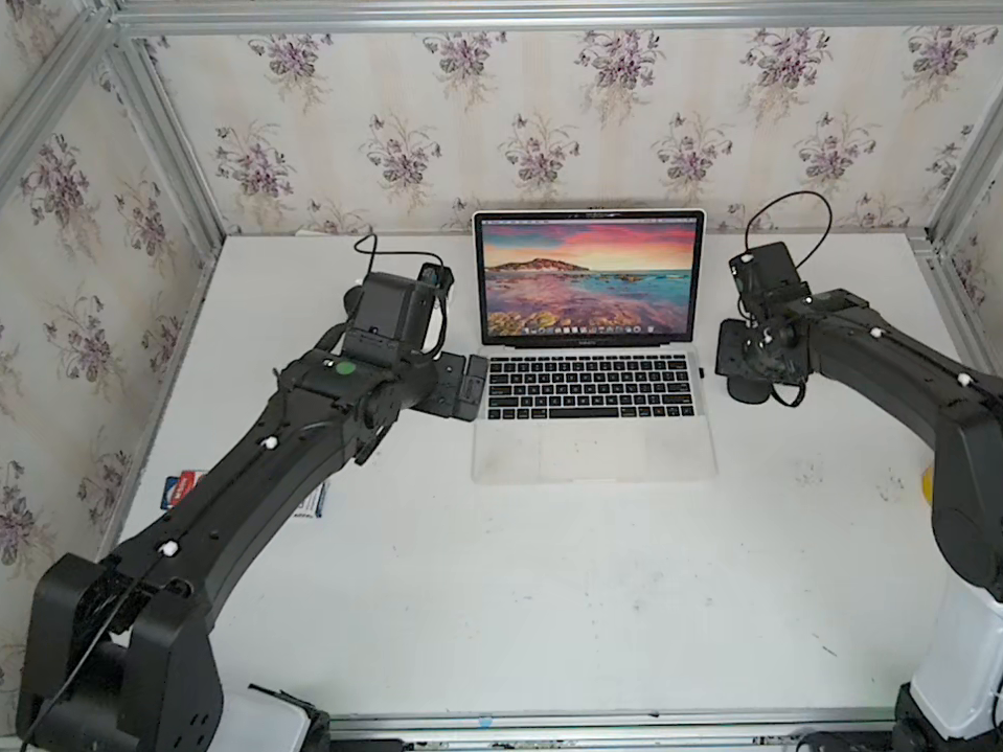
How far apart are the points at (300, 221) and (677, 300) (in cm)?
62.7
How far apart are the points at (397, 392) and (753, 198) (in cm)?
79.3
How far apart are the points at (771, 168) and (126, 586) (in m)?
1.027
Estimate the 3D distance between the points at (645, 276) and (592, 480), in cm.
27.9
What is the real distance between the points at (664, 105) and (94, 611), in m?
0.917
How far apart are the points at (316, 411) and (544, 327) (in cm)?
53.4
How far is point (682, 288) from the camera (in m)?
1.037
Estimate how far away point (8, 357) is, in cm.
81.0
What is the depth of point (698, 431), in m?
0.995
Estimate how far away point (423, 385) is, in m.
0.721
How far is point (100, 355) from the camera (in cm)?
97.2
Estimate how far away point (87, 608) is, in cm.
44.3
